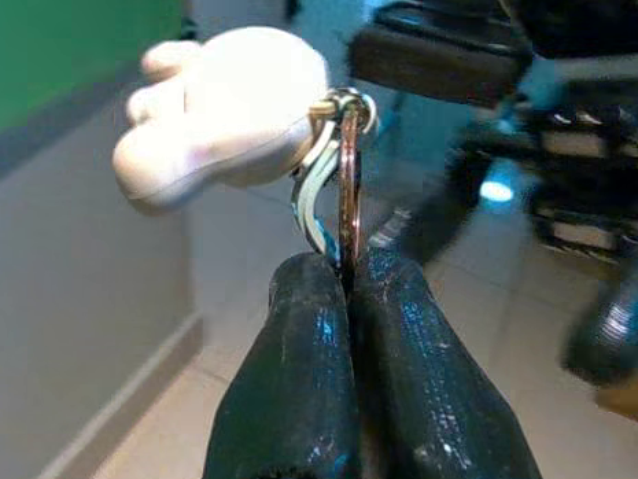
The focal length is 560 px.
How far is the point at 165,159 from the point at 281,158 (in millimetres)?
22

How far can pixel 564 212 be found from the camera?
0.193m

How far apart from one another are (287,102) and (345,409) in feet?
0.202

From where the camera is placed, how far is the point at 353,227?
0.325 feet

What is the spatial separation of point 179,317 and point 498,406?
0.957m

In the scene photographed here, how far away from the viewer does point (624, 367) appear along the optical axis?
13.0cm

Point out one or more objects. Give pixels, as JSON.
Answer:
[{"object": "key ring", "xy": [342, 180]}]

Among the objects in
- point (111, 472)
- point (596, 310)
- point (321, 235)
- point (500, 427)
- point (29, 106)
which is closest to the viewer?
point (500, 427)

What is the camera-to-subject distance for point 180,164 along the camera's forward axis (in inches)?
3.93

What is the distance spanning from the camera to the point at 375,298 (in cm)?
8.2

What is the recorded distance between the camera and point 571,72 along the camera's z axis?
7.34 inches

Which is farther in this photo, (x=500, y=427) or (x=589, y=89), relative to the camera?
(x=589, y=89)

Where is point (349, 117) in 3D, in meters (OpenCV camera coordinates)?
(0.006, -0.022, 0.102)

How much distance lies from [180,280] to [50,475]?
347 mm

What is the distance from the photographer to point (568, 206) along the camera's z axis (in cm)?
19.2

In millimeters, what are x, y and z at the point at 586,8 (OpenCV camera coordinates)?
(78, -67, 162)

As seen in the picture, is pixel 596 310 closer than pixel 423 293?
No

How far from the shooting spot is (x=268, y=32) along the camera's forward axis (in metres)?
0.111
